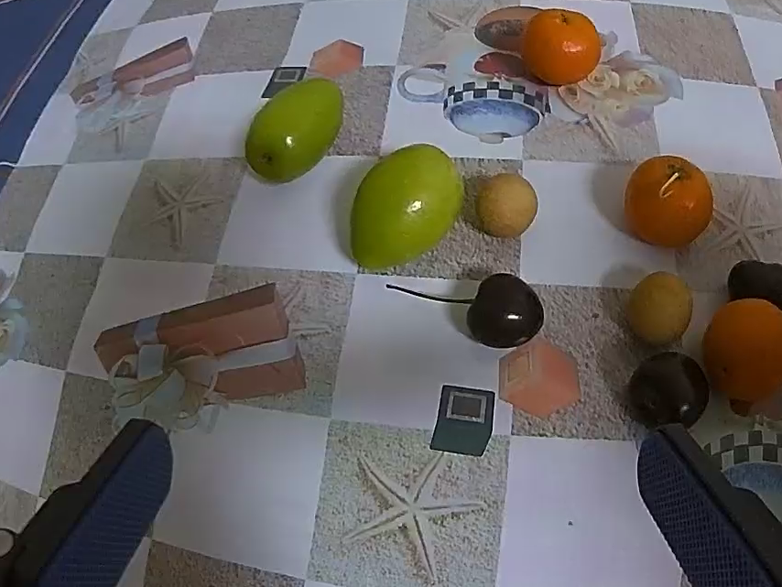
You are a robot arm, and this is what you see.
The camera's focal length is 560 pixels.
1. Which of the image's two halves, left or right, should you print if you want the small tan fruit at column 657, row 307 out of the print?
left
2. If this image were projected onto a thin translucent screen, which side of the dark cherry at column 505, row 315 would the green mango at column 290, row 133 seem to be on, left or right, to someone standing behind the screen?
right
3. Using clock directions with 12 straight ahead, is the small tan fruit at column 657, row 307 nearer 9 o'clock or 3 o'clock for someone in front of the camera facing it?
9 o'clock
4. Is the left half of the image free of the orange at column 667, row 195?
yes
5. Trading the positions of the dark cherry at column 505, row 315 and the orange at column 667, row 195, which of them, the orange at column 667, row 195 or the dark cherry at column 505, row 315, moves to the right?
the dark cherry
